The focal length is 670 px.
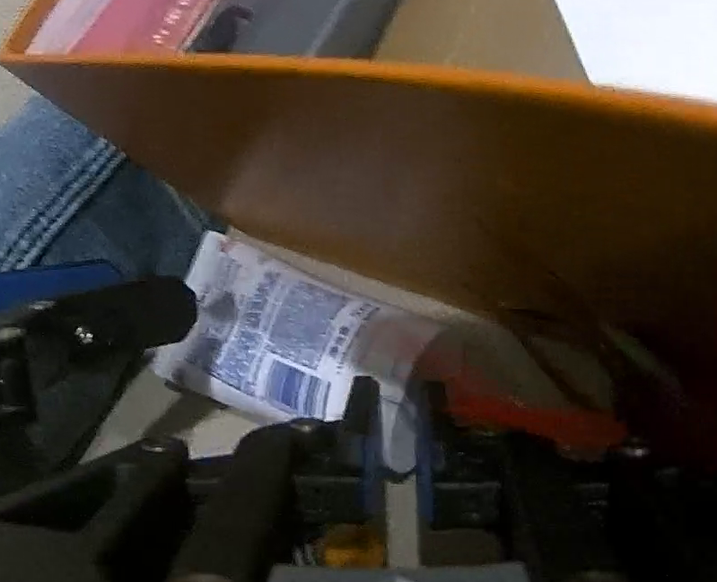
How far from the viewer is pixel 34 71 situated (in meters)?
0.149

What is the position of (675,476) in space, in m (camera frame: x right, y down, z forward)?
(0.040, 0.025, 0.077)

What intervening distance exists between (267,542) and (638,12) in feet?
0.633

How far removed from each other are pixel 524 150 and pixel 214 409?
16.2 cm

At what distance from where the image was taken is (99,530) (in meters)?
0.069

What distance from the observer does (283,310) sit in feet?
0.674

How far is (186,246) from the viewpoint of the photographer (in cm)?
25.9

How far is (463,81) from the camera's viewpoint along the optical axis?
0.071 m

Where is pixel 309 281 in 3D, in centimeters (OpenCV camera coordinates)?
(-1.6, -0.3, 21.0)

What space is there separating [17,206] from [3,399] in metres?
0.120

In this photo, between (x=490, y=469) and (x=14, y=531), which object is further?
(x=490, y=469)

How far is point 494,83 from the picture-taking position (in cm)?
6.8

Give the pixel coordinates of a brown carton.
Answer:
[485, 29]

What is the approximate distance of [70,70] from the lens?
0.450 ft

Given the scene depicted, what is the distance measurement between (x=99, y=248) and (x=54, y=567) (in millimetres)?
191

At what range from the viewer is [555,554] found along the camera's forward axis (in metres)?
0.064
